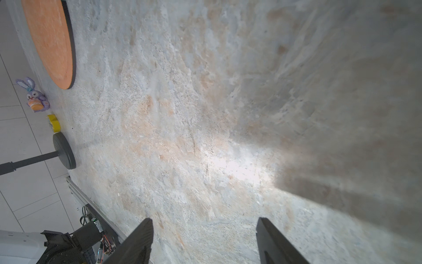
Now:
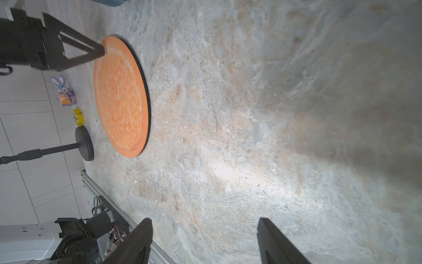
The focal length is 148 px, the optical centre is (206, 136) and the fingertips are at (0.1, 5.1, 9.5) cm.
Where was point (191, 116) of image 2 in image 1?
[166, 132]
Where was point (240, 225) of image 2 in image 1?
[226, 251]
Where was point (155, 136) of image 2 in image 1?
[131, 150]
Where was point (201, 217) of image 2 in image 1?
[186, 238]
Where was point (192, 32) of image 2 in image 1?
[157, 34]
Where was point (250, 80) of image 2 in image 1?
[227, 96]
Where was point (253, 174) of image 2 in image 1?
[236, 202]
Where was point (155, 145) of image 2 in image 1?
[133, 160]
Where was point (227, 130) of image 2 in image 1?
[206, 152]
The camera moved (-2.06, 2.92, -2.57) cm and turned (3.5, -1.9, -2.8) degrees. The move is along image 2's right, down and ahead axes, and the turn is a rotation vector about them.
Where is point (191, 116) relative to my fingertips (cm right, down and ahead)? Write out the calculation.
Match in image 1: (166, 132)
Lens distortion: small
Without the rotation = (166, 132) rotated by (-3.5, 1.9, 2.8) degrees = (171, 139)
Disparity in y = 139 - 116 = 23 px
Pixels from centre = 139 - 136 = 3 px
Depth = (focal length * move down - pixels from centre * move ahead) / disparity = (148 * 2.92 - 3 * (-2.57)) / 23 = (432.16 - (-7.71)) / 23 = 439.87 / 23 = 19.1 cm
Right of the camera ≈ -1.9 cm
Down from the camera ≈ -2.4 cm
Offset = (right, down, depth) - fingertips = (-1.9, -2.4, 19.1) - (0.1, 5.1, 9.5) = (-2.0, -7.5, 9.6) cm
If I closed now, would that point be between the fingertips? no
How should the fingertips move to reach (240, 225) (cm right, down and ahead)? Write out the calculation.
Match in image 1: (226, 251)
Lens distortion: small
Without the rotation = (226, 251) rotated by (-3.5, 1.9, 2.8) degrees = (226, 268)
Disparity in y = 268 - 225 = 43 px
Pixels from centre = 268 - 136 = 132 px
Depth = (focal length * move down - pixels from centre * move ahead) / disparity = (148 * 2.92 - 132 * (-2.57)) / 43 = (432.16 - (-339.24)) / 43 = 771.4 / 43 = 17.9 cm
Right of the camera ≈ 4.1 cm
Down from the camera ≈ 10.0 cm
Offset = (right, down, depth) - fingertips = (4.1, 10.0, 17.9) - (0.1, 5.1, 9.5) = (4.0, 4.9, 8.4) cm
If I closed now, would that point be between the fingertips? no
